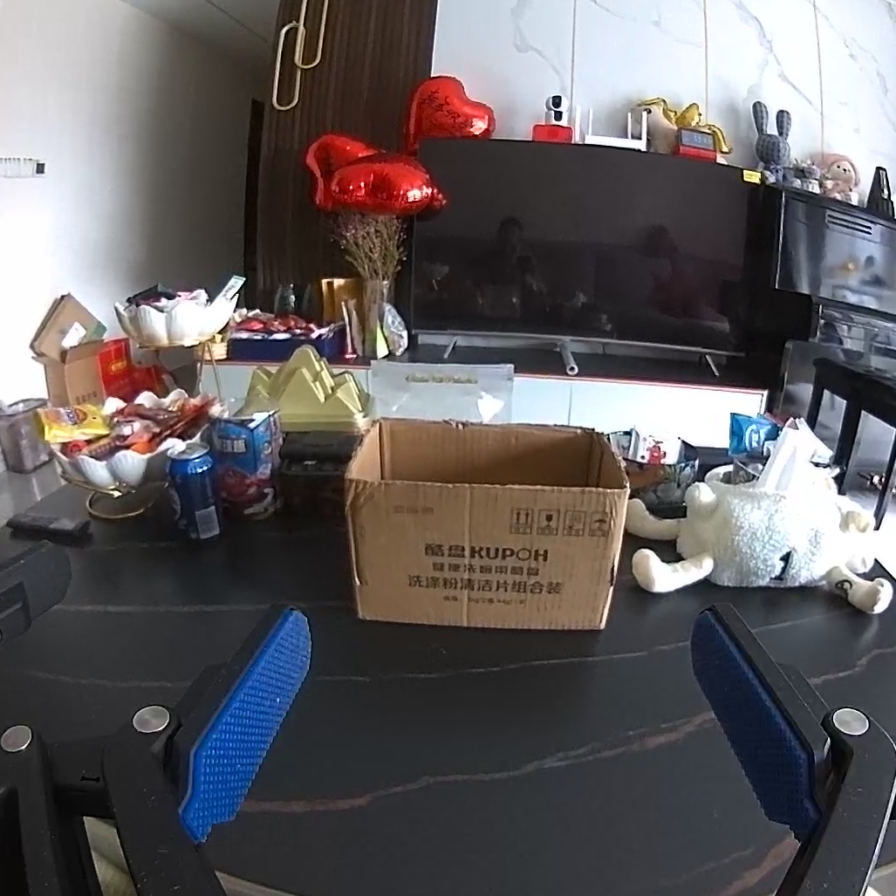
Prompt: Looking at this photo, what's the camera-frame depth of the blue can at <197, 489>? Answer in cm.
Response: The camera is 56 centimetres from the blue can at <197, 489>.

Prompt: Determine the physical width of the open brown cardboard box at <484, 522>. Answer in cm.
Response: It's about 23 centimetres across.

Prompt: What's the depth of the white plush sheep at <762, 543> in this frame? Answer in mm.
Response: Close to 528 millimetres.

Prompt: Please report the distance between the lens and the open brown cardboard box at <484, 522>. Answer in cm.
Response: Its depth is about 44 centimetres.

